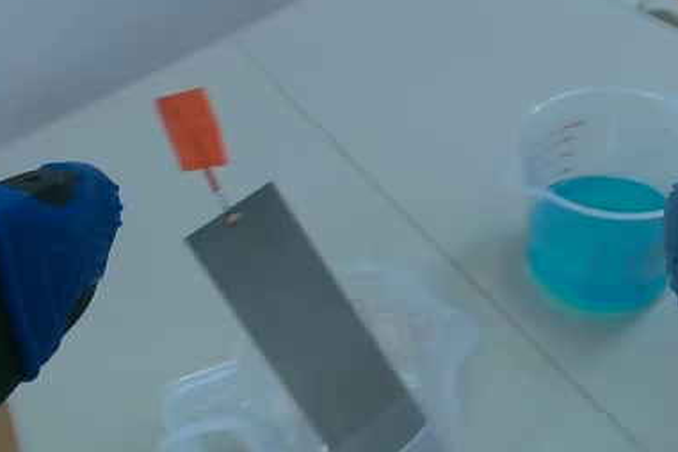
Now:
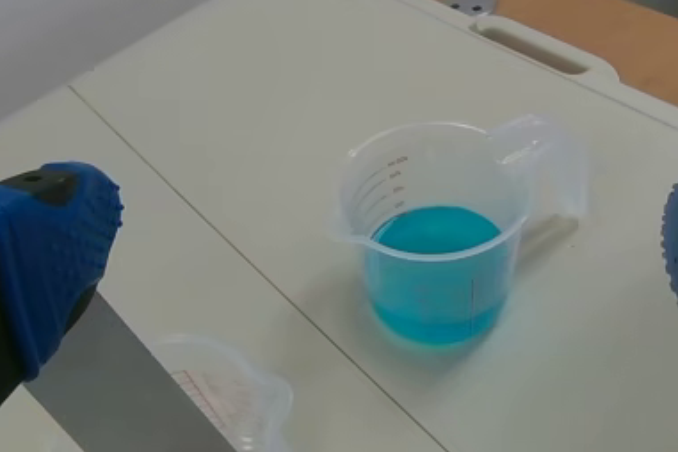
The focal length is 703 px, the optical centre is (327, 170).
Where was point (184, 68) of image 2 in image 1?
[343, 28]
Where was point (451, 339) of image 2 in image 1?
[612, 305]
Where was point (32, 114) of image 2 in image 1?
[197, 62]
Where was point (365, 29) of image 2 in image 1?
[527, 1]
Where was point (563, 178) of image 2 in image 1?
out of view
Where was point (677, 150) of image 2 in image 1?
out of view
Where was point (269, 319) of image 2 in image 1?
[425, 269]
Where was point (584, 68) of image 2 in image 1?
out of view
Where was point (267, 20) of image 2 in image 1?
out of view
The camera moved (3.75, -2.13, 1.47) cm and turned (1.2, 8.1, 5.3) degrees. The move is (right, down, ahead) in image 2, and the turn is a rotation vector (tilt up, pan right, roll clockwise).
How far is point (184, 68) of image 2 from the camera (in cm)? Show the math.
Same point in image 1: (343, 28)
Lens distortion: small
Without the rotation = (343, 28) rotated by (-1.2, -8.1, -5.3) degrees = (231, 46)
Disparity in x = 231 - 184 = 47 px
Pixels from centre = 231 - 327 = -96 px
Depth = (focal length * move right - pixels from centre * move ahead) / disparity = (703 * 3.75 - (-96) * 1.47) / 47 = (2636.25 - (-141.12)) / 47 = 2777.37 / 47 = 59.1 cm
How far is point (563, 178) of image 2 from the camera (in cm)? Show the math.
Same point in image 1: out of view, so can't triangulate
Depth by eye ≈ 38.5 cm
